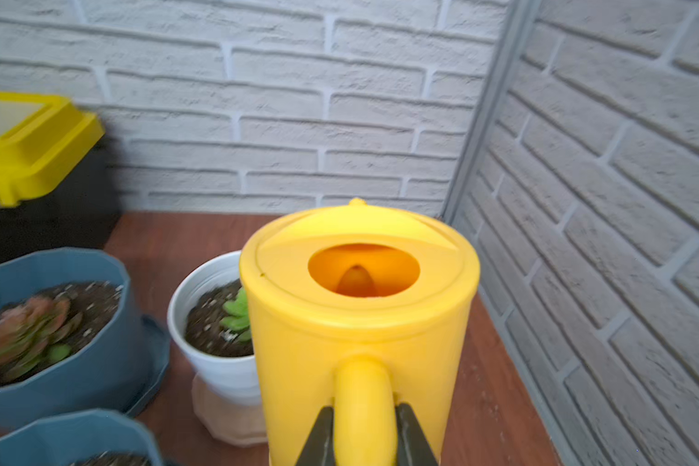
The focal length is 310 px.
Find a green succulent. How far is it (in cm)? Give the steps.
Location: (32, 325)
Edges: (14, 307), (41, 361)
Size in the image = √((41 - 14)² + (361 - 307)²) = 60 px
True size ≈ 5.0 cm
Depth = focal length · true size / size in the image = 310 · 5.0 / 60 = 25.8 cm
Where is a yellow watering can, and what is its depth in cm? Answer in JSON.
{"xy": [380, 335], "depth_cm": 8.1}
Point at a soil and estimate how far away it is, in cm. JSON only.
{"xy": [215, 340], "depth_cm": 29.2}
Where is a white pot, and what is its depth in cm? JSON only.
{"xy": [228, 375], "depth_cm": 25.6}
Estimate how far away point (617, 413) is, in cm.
34.7
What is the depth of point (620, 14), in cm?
34.1
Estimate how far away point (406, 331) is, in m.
0.083
